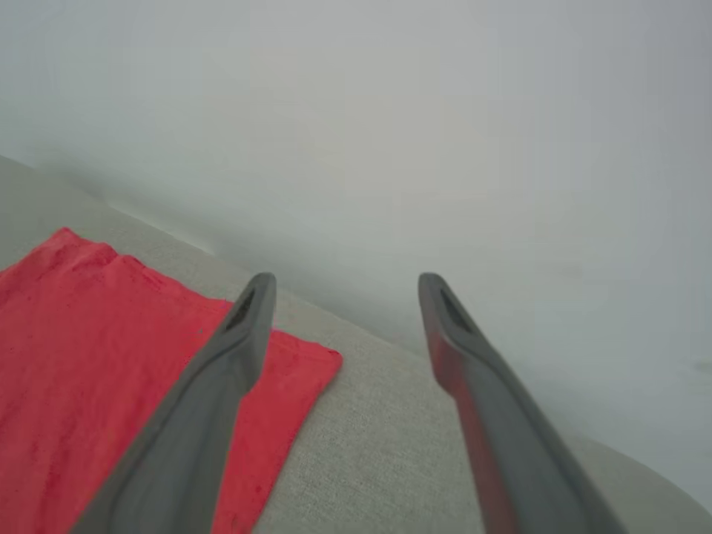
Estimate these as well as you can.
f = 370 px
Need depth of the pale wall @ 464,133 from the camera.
0.381 metres.

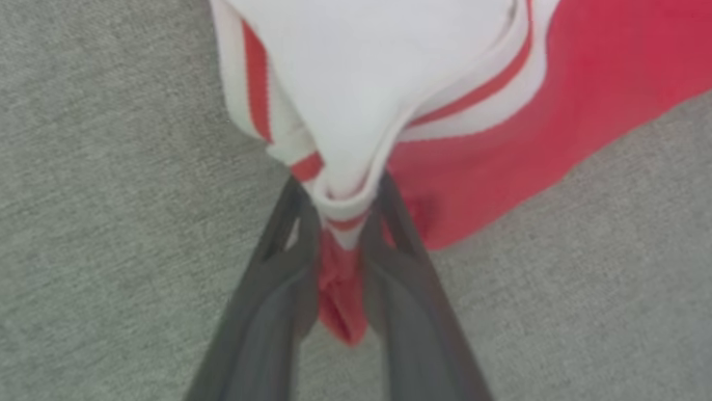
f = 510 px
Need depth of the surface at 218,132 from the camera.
0.135 metres.

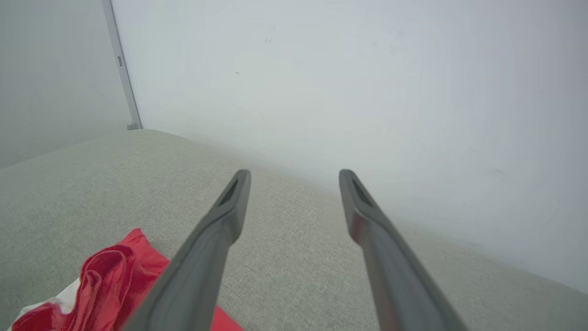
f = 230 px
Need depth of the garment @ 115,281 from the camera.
0.191 metres.

